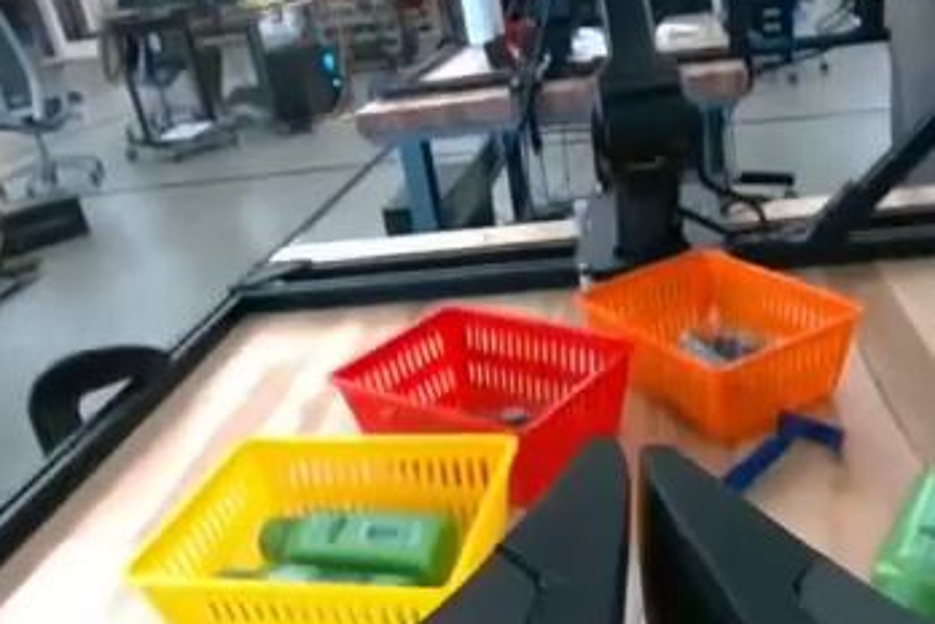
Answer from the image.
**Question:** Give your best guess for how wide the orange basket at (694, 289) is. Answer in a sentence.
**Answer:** The width of the orange basket at (694, 289) is 17.2 centimeters.

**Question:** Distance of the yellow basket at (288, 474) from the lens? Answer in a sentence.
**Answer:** The camera's distance to the yellow basket at (288, 474) comes out to 45.6 centimeters.

